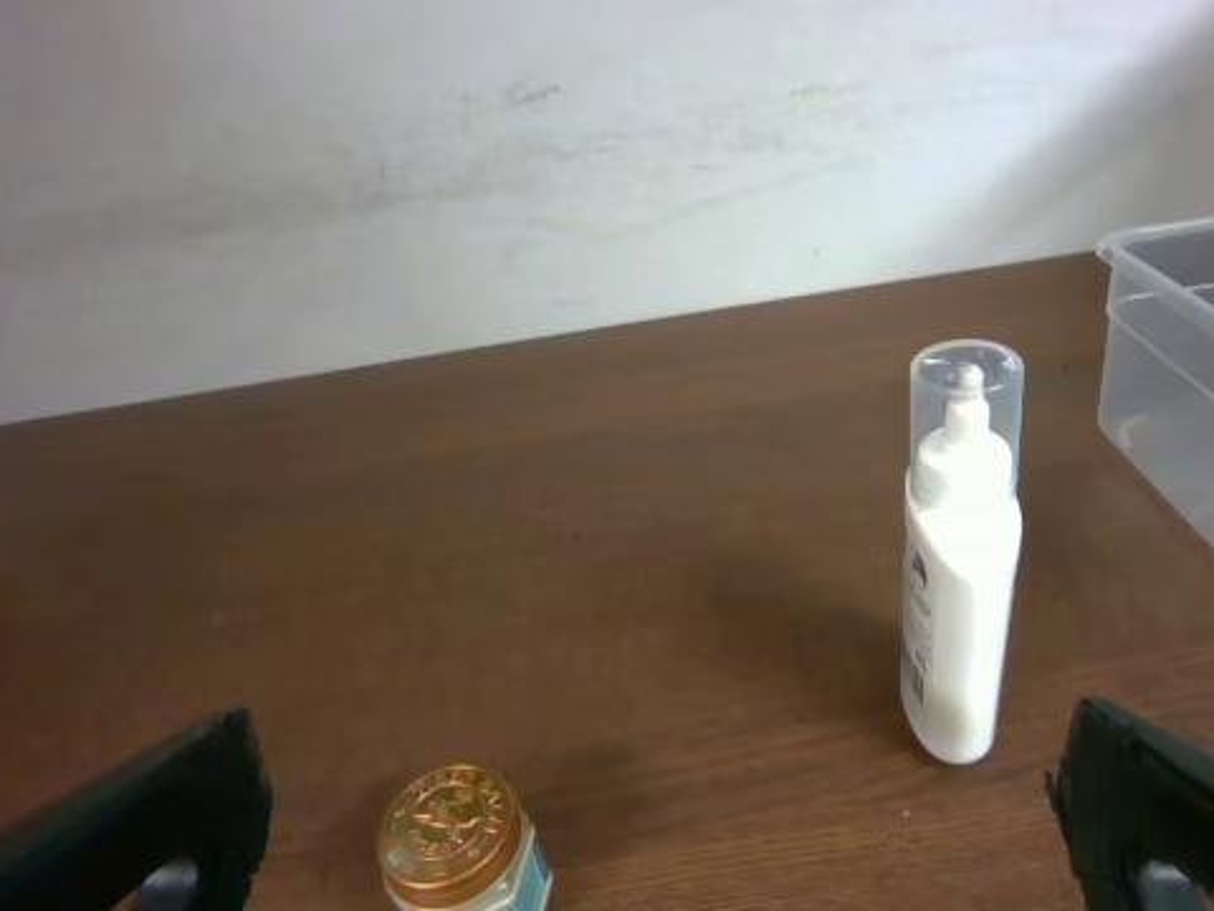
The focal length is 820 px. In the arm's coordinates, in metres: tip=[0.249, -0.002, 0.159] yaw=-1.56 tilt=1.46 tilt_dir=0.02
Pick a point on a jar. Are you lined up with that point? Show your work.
Jar: pixel (456, 843)
Where the gripper would land if lowered straight down: below the picture
Error right in the picture: about -0.071 m
Error up in the picture: about 0.067 m
Picture right, in the arm's axes = (cos(yaw), sin(yaw)) = (cos(-1.56), sin(-1.56)) = (0.011, -1.000)
Picture up, in the arm's axes = (-sin(yaw), cos(yaw)) = (1.000, 0.011)
Move = error right * picture right + error up * picture up = -0.071 * (0.011, -1.000) + 0.067 * (1.000, 0.011) = (0.066, 0.072) m
Target = tip + move = (0.249, -0.002) + (0.066, 0.072) = (0.315, 0.070) m
Distance to move = sqrt(0.066^2 + 0.072^2) = 0.098 m
Lined up (within 0.02 m)? 0.098 >= 0.02, so no
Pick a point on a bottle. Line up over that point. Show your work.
Bottle: pixel (962, 509)
Where the gripper would land if lowered straight down: below the picture
Error right in the picture: about 0.073 m
Error up in the picture: about 0.119 m
Picture right, in the arm's axes = (cos(yaw), sin(yaw)) = (cos(-1.56), sin(-1.56)) = (0.011, -1.000)
Picture up, in the arm's axes = (-sin(yaw), cos(yaw)) = (1.000, 0.011)
Move = error right * picture right + error up * picture up = 0.073 * (0.011, -1.000) + 0.119 * (1.000, 0.011) = (0.120, -0.072) m
Target = tip + move = (0.249, -0.002) + (0.120, -0.072) = (0.369, -0.074) m
Distance to move = sqrt(0.120^2 + (-0.072)^2) = 0.140 m
Lined up before moving (within 0.02 m)? 0.140 >= 0.02, so no
